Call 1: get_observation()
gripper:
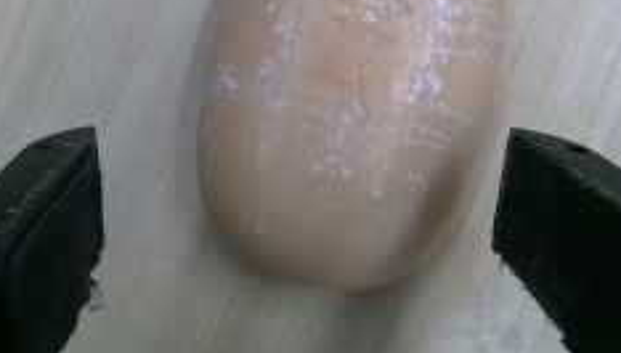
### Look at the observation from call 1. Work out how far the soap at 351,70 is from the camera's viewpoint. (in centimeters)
11.0 centimeters

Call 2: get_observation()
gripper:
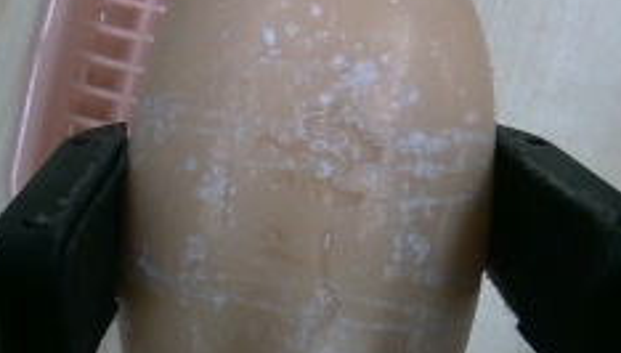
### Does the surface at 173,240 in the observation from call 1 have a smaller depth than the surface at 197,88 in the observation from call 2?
No

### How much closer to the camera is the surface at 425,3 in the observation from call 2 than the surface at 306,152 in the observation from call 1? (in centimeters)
3.1 centimeters

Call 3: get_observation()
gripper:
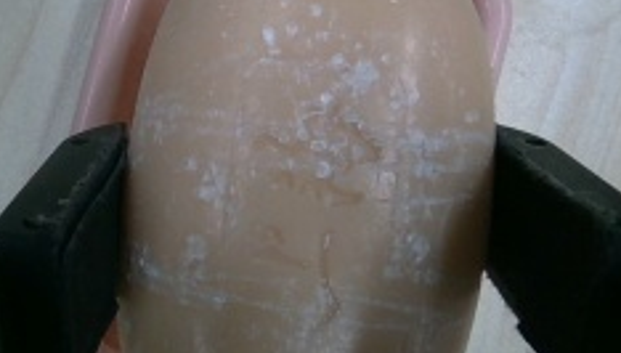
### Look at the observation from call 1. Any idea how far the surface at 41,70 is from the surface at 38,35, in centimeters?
0.9 centimeters

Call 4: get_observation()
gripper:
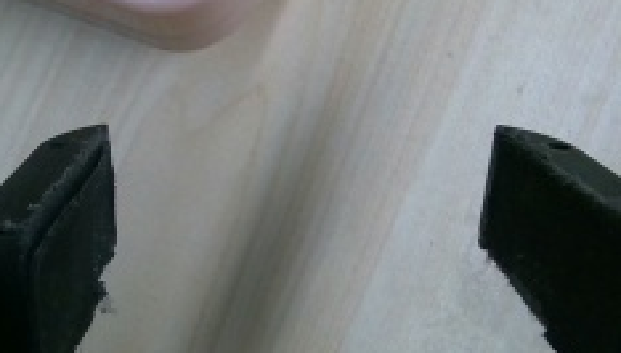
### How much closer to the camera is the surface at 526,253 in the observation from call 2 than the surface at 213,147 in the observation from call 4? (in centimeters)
7.1 centimeters

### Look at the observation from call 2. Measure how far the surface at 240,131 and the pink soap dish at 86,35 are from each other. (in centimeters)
11.3 centimeters

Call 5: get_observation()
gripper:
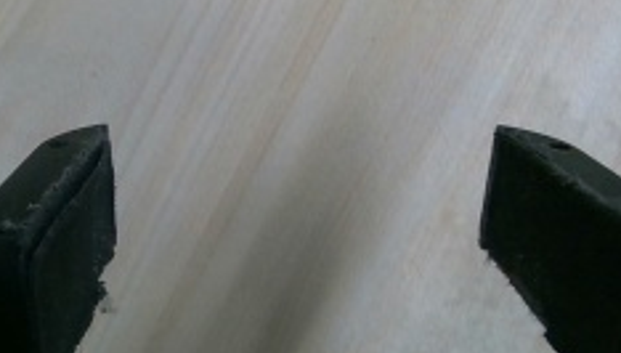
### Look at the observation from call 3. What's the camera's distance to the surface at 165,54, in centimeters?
8.0 centimeters

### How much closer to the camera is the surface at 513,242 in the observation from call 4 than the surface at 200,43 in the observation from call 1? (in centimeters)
4.3 centimeters

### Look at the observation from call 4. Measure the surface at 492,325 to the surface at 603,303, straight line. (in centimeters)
9.1 centimeters

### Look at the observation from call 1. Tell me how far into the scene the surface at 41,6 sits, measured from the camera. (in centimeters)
13.7 centimeters

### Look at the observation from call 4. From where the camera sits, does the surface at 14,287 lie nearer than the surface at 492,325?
Yes

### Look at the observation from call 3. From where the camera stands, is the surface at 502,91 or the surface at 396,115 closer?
The surface at 396,115

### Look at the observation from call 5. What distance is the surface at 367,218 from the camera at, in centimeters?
15.4 centimeters

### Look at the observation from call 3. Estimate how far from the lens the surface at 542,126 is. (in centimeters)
16.1 centimeters

